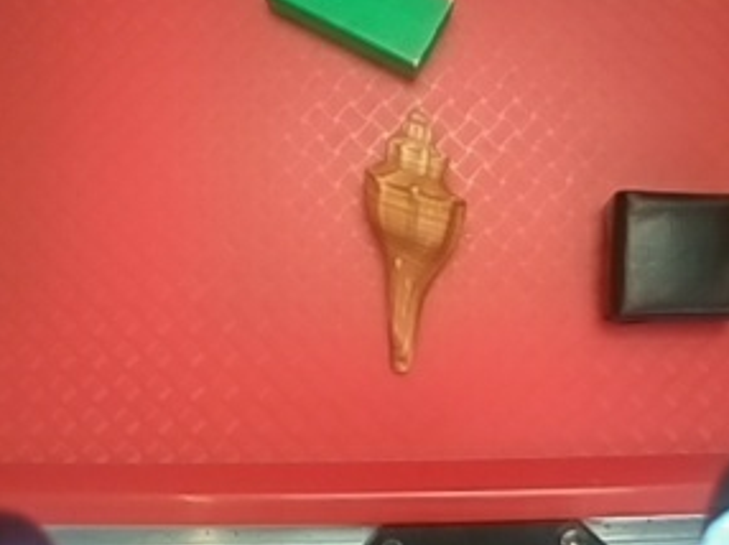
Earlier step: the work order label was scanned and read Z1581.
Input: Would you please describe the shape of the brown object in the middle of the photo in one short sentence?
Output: It is shaped like a spiral seashell, wider near the top and tapering to a long, narrow end.
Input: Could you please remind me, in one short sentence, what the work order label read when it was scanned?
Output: The work order label read Z1581.
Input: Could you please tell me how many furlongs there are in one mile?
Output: Eight furlongs
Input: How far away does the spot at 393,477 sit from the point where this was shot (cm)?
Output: roughly 28 cm
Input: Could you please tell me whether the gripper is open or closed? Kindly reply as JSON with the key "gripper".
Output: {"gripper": "open"}
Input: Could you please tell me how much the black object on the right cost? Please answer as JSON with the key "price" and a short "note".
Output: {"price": null, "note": "I'm sorry, the price can't be told from the photo."}
